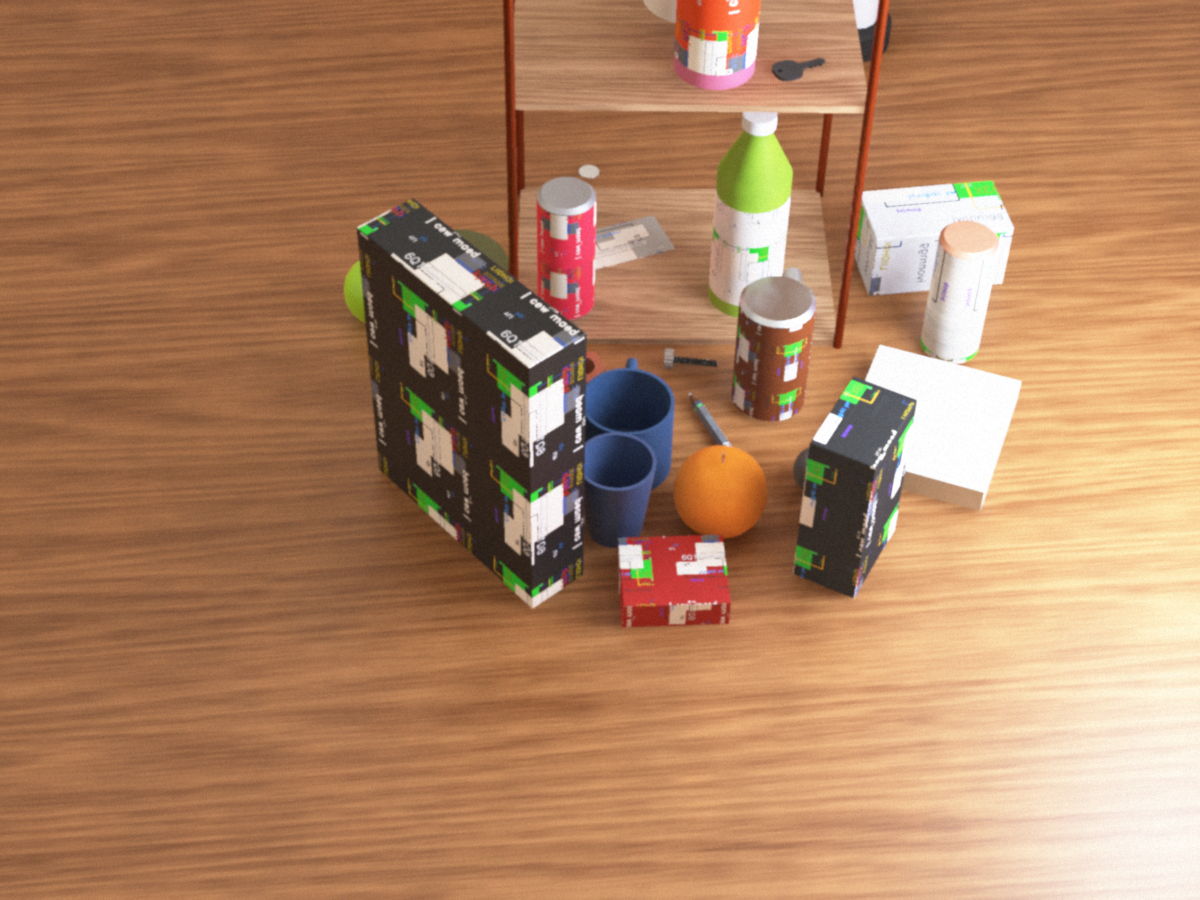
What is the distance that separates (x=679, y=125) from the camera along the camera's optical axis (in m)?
2.118

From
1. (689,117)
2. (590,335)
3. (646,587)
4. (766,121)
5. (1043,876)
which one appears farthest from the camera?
(689,117)

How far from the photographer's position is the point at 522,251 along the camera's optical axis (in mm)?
1967

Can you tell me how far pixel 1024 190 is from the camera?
205.3 cm

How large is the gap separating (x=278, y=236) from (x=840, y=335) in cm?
55.4

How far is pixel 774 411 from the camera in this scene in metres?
1.806

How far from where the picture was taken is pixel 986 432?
1781mm

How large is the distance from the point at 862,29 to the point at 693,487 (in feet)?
2.368

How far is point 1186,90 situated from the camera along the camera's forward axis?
2174 mm

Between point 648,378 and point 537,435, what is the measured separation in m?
0.249

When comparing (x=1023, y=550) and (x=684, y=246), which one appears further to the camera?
(x=684, y=246)

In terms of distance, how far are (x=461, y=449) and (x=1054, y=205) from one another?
73.9 centimetres

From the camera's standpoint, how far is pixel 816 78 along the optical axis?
1721 millimetres

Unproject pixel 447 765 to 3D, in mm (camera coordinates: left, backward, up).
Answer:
(116, -1561, -241)

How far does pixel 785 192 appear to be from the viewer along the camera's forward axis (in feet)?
5.951

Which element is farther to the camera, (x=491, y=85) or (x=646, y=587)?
(x=491, y=85)

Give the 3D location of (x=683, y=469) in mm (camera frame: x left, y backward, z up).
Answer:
(-69, -1699, -16)
